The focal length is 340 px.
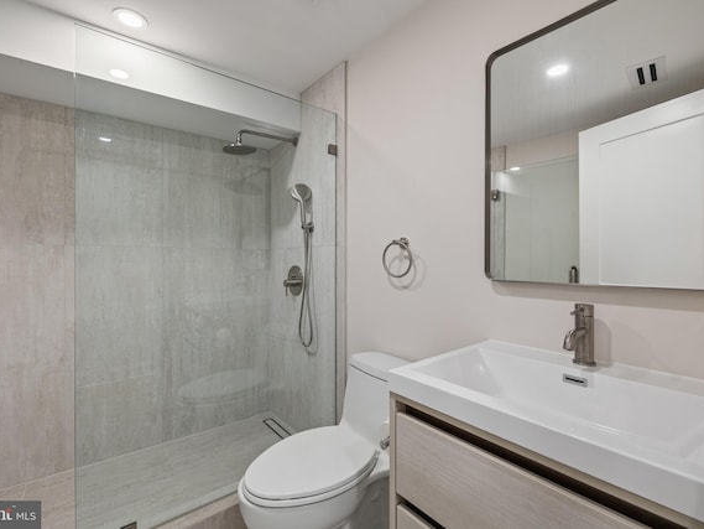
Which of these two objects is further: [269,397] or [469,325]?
[269,397]

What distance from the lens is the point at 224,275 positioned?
68.3 inches

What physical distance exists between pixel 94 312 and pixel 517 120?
6.12 feet

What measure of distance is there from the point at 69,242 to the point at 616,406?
8.45ft

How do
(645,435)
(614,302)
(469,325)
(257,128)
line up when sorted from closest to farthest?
(645,435)
(614,302)
(469,325)
(257,128)

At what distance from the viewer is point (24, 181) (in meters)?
1.84

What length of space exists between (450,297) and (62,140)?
227 cm

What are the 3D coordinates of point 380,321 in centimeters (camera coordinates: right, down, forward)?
(14, 29, 173)

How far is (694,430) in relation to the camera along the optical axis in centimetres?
71

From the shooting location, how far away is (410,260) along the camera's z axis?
5.11 feet

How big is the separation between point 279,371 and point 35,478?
1425 millimetres

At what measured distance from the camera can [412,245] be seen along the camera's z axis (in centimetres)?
155

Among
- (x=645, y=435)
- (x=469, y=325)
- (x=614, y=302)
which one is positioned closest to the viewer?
(x=645, y=435)

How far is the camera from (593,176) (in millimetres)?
1019

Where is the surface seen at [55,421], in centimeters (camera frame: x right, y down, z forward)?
(-166, 88, 191)

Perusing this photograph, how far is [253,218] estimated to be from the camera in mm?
1781

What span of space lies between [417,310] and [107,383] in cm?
144

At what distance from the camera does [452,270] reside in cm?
139

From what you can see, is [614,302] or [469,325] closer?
[614,302]

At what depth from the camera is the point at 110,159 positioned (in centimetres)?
143

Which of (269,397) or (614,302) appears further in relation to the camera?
(269,397)

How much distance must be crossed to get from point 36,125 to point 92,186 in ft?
3.06

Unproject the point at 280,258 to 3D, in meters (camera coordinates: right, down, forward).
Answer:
(-0.39, -0.03, 1.87)
